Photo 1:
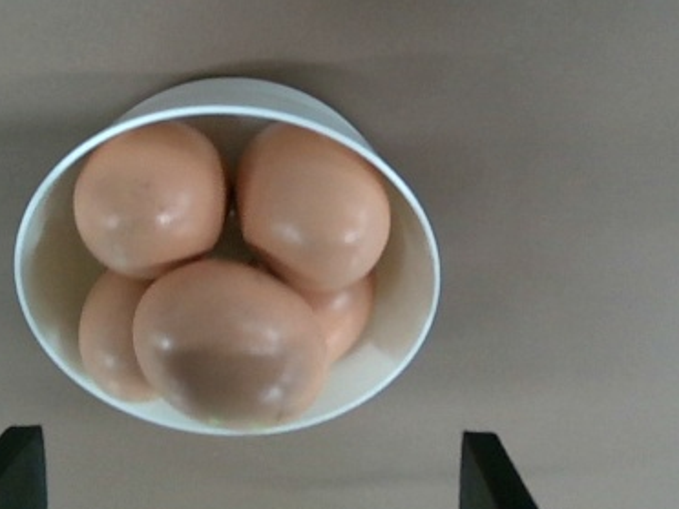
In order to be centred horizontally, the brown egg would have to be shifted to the right.
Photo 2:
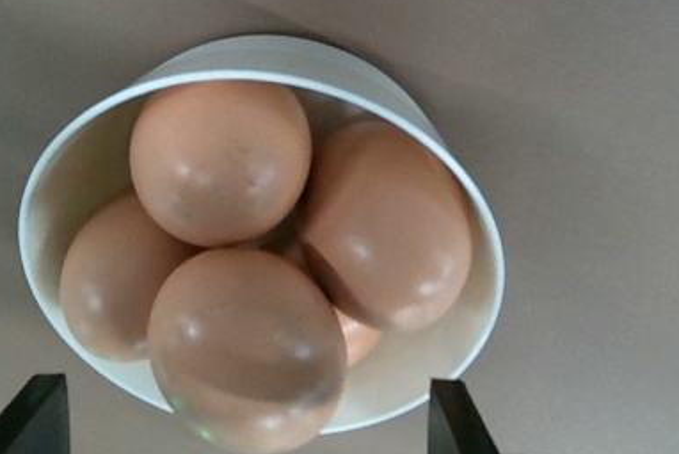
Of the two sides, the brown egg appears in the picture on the left.
